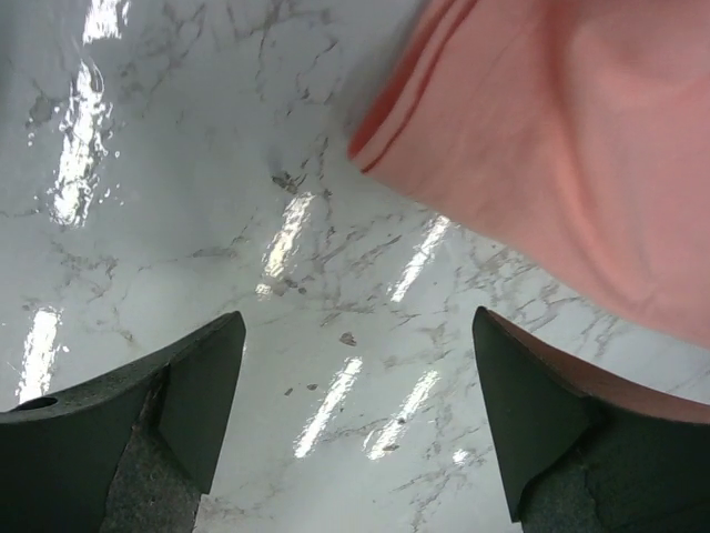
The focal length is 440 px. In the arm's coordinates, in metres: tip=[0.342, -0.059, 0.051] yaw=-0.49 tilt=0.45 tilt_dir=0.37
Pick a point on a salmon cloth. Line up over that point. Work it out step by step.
Salmon cloth: at (546, 121)
Where the gripper would land: (330, 268)
Gap right in the picture ≈ 0.089 m
Gap up in the picture ≈ 0.053 m
Picture right, in the arm's axes = (cos(yaw), sin(yaw)) = (cos(-0.49), sin(-0.49)) = (0.882, -0.471)
Picture up, in the arm's axes = (-sin(yaw), cos(yaw)) = (0.471, 0.882)
Move = gap right × picture right + gap up × picture up = 0.089 × (0.882, -0.471) + 0.053 × (0.471, 0.882) = (0.103, 0.005) m
New position = tip + move = (0.342, -0.059) + (0.103, 0.005) = (0.445, -0.054) m
Distance to move = √(0.103² + 0.005²) = 0.103 m
Lined up to begin with (within 0.02 m)? 0.103 ≥ 0.02, so no
